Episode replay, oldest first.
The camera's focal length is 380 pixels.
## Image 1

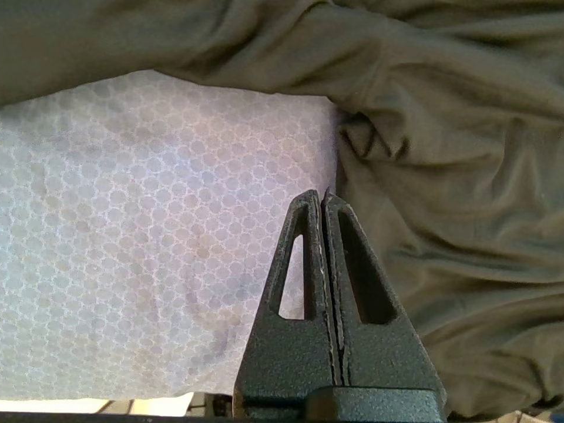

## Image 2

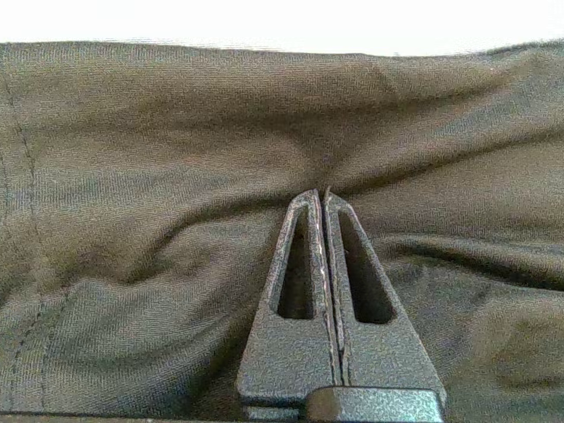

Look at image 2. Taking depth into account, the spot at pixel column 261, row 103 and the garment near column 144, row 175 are four centimetres apart.
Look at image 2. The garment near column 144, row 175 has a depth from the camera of twelve centimetres.
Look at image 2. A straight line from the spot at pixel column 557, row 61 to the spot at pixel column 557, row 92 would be one centimetre long.
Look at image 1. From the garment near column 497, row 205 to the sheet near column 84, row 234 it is twenty-three centimetres.
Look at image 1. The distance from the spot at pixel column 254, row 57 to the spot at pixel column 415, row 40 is eight centimetres.
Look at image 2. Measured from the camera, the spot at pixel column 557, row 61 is fourteen centimetres away.
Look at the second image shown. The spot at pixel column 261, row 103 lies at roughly twelve centimetres from the camera.
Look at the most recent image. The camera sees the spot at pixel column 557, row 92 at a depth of fourteen centimetres.
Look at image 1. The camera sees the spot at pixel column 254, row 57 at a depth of seventeen centimetres.
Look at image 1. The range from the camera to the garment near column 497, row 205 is twenty-four centimetres.
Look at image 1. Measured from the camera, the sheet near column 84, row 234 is eighteen centimetres away.
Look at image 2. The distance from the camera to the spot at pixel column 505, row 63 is fourteen centimetres.
